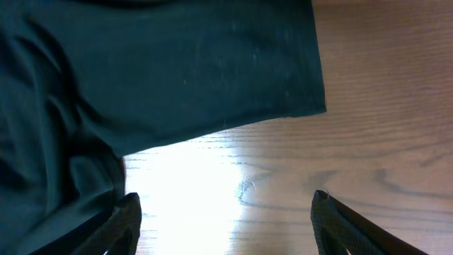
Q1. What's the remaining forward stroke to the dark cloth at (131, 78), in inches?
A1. Still 6.7 inches.

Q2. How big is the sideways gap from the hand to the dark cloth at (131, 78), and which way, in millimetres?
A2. Around 100 millimetres to the left.

